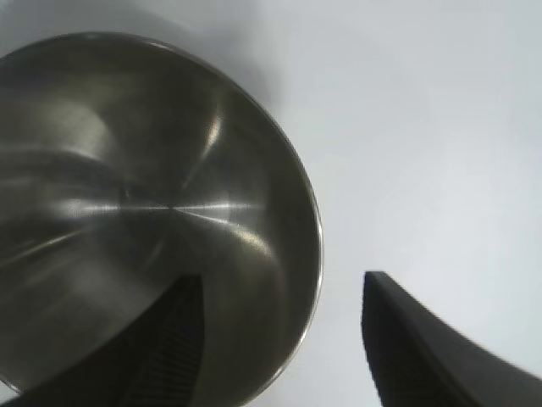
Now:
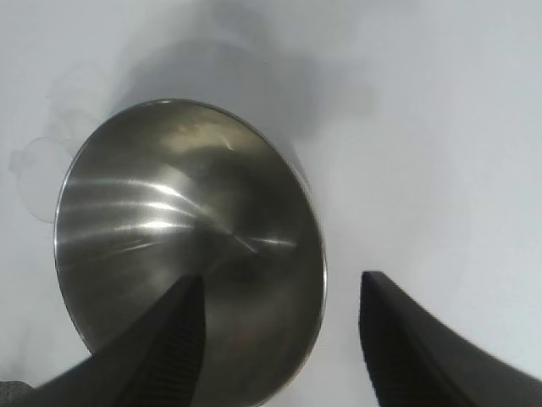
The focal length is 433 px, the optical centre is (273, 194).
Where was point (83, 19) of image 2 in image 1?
out of view
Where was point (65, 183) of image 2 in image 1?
out of view
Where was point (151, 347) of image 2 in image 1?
on the gripper
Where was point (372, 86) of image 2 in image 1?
out of view
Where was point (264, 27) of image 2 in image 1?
out of view
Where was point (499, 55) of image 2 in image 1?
out of view
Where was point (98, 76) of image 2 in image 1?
out of view
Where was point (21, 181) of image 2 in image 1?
out of view
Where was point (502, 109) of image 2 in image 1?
out of view
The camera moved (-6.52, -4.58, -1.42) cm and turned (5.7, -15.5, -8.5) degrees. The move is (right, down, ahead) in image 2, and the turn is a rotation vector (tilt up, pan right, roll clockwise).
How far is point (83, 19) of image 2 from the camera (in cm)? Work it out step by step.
Same point in image 1: out of view, so can't triangulate
Depth ≈ 41.2 cm
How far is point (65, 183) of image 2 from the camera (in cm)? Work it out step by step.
Same point in image 1: out of view, so can't triangulate
Depth ≈ 29.5 cm
